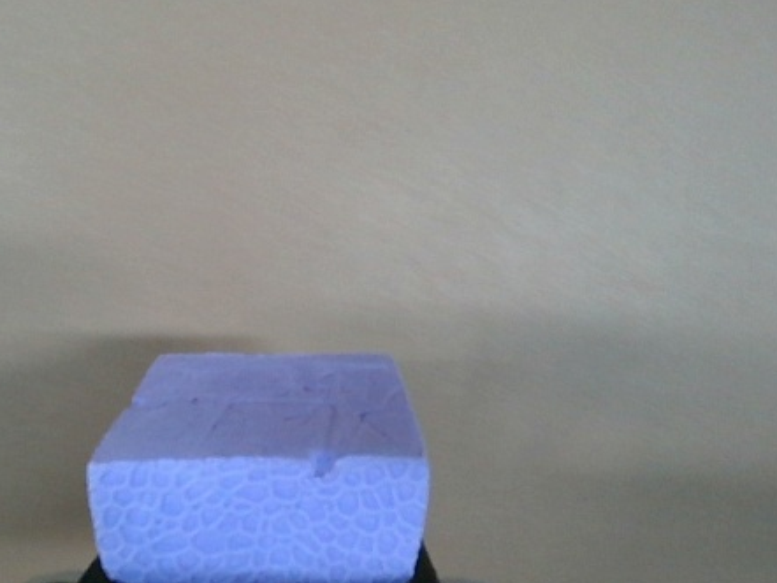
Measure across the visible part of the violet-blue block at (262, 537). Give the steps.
True span ≈ 5.7 cm
Edge pixels: (97, 537), (421, 537)
Span in pixels = 421 - 97 = 324 px
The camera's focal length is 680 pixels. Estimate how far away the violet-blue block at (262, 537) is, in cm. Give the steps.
Distance = focal length · true span / span in pixels = 680 · 5.7 / 324 = 12.0 cm
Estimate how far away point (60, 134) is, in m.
0.22
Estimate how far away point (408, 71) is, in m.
0.24
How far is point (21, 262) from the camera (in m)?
0.22
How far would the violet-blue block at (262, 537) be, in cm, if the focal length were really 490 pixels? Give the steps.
Distance = focal length · true span / span in pixels = 490 · 5.7 / 324 = 8.6 cm
